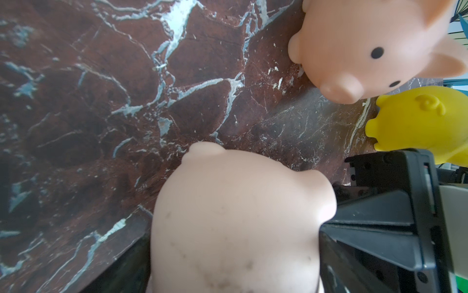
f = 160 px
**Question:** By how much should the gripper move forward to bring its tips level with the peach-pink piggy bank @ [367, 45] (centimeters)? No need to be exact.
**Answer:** 7

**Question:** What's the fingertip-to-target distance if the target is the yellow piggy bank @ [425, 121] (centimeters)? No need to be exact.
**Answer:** 29

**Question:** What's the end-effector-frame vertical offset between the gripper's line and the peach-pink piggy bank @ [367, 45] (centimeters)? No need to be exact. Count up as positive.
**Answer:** +10

